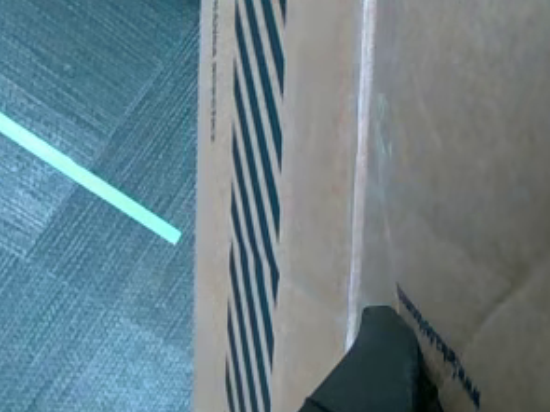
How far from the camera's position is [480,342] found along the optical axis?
0.075m

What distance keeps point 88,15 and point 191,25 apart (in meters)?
0.101

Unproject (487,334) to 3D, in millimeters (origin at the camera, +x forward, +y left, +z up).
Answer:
(74, -22, -13)

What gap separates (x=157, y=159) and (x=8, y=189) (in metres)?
0.140

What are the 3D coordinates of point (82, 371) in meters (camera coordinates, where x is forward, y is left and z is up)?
(0.731, 0.185, -0.162)

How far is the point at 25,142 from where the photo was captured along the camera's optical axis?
0.706 m

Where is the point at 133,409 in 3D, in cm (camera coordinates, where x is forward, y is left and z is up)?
(74.9, 14.1, -20.4)

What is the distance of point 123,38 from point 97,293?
25.0 cm

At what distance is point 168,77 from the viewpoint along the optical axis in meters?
0.752

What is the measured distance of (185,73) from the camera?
762mm

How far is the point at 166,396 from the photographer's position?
0.760 m

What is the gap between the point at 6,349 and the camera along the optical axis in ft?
2.319

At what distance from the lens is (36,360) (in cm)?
71.6

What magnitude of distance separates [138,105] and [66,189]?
0.353ft

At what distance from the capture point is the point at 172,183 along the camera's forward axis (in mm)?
756

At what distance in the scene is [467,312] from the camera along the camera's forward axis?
80 mm
